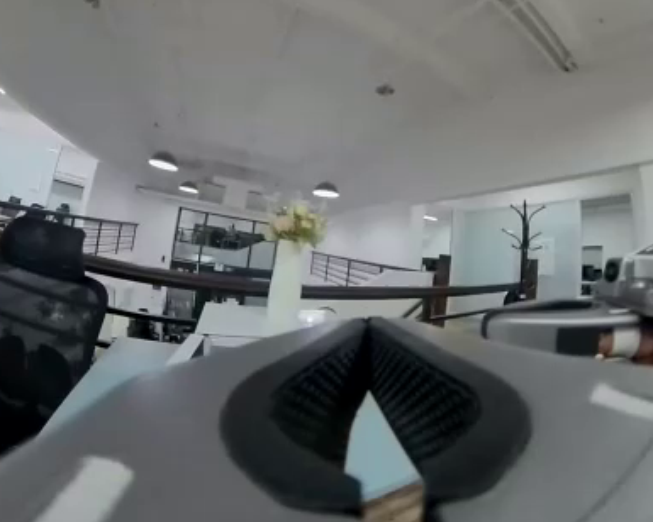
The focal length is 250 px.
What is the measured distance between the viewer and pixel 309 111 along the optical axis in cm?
367.7

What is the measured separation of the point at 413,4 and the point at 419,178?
261.6cm

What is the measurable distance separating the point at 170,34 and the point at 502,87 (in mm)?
4420

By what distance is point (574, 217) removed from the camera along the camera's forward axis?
299.5 cm

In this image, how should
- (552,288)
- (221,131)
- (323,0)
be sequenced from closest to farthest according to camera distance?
(323,0) → (552,288) → (221,131)

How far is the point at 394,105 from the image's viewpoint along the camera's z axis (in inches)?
128.78

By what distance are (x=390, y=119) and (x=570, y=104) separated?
265.0 cm

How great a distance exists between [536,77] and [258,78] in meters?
3.797

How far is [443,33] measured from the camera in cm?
177.9

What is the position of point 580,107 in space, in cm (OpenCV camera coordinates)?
(276.4, -150.7, 160.9)

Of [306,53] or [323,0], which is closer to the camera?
[323,0]

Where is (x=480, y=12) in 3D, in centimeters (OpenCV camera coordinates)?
(142.8, -227.3, 138.1)

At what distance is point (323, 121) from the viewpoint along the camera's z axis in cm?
391.0

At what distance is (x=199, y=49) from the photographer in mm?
2421

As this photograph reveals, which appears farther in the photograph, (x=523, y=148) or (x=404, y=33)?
(x=523, y=148)

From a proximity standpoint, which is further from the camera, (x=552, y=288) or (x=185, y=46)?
(x=552, y=288)

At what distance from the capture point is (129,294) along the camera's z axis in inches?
223.69

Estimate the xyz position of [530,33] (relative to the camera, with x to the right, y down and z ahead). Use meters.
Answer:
(1.875, -2.017, 1.277)

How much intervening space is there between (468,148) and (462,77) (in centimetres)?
100.9

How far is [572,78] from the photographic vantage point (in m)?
1.581

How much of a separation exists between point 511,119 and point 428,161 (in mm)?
1448

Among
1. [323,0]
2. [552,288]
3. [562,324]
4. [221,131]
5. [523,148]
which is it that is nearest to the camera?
[562,324]

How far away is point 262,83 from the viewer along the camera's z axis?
3.091 meters
